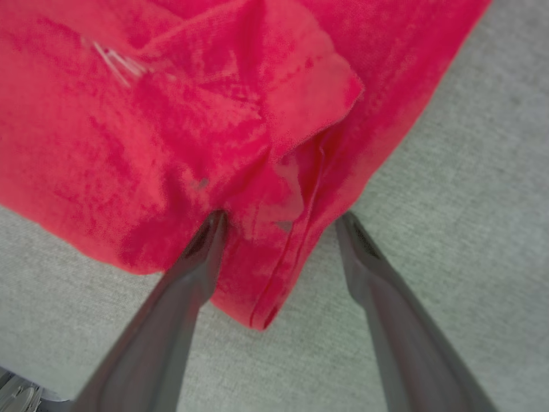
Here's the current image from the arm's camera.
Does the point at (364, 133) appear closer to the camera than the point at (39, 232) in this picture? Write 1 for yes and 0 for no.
1
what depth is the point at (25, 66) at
Around 85 millimeters.
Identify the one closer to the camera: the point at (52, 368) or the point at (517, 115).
Going with the point at (517, 115).
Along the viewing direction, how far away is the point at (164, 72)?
Estimated at 83 millimeters.
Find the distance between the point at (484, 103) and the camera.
Depth: 83 millimeters.
